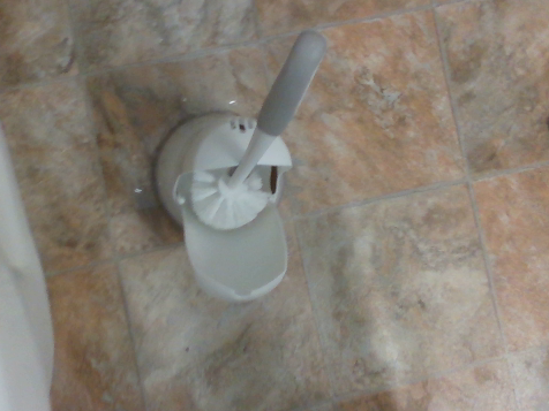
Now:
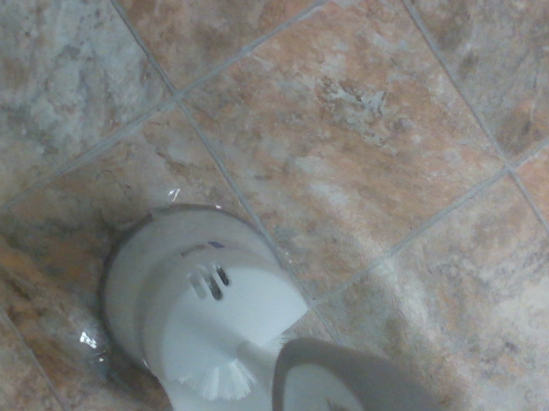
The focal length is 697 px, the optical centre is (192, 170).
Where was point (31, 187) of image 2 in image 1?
[144, 61]
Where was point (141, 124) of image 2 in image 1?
[230, 49]
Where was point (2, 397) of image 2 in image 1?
[71, 190]
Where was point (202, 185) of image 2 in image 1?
[253, 106]
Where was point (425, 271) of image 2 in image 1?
[381, 226]
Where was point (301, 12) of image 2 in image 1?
[365, 17]
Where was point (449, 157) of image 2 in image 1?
[429, 155]
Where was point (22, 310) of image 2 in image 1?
[106, 138]
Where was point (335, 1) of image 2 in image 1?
[391, 19]
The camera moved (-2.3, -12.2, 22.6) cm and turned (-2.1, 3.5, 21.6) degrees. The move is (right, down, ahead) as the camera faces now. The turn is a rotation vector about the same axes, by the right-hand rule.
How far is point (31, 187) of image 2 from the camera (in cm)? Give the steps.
Same point in image 1: (144, 61)
Lens distortion: small
Without the rotation = (144, 61) rotated by (2.1, -3.5, -21.6) degrees = (59, 68)
Shift in y = 68 - 187 = -119 px
Pixels from centre = 68 - 170 = -102 px
Depth = (focal length × move down - pixels from centre × move ahead) / shift = (697 × (-12.2) - (-102) × 22.6) / (-119) = (-8503.4 - (-2305.2)) / (-119) = -6198.2 / (-119) = 52.1 cm
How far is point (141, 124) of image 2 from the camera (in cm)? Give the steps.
Same point in image 1: (230, 49)
Lens distortion: small
Without the rotation = (230, 49) rotated by (2.1, -3.5, -21.6) degrees = (136, 25)
Shift in y = 25 - 124 = -99 px
Pixels from centre = 25 - 170 = -145 px
Depth = (focal length × move down - pixels from centre × move ahead) / shift = (697 × (-12.2) - (-145) × 22.6) / (-99) = (-8503.4 - (-3277)) / (-99) = -5226.4 / (-99) = 52.8 cm
